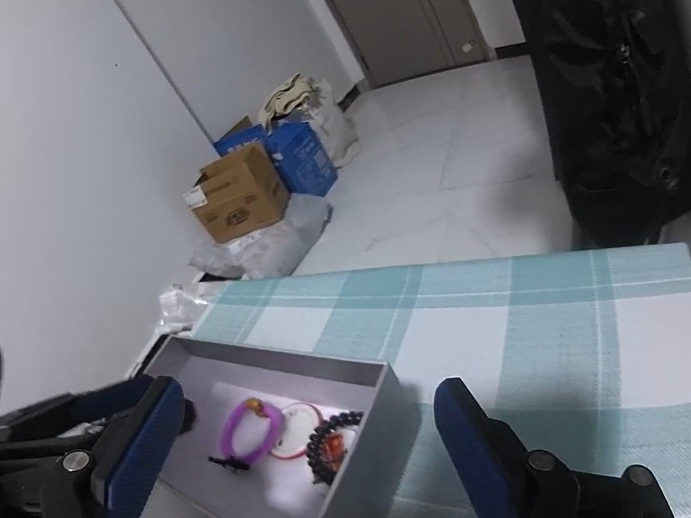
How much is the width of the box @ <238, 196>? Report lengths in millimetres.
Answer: approx. 292 mm
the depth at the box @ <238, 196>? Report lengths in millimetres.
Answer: approx. 1129 mm
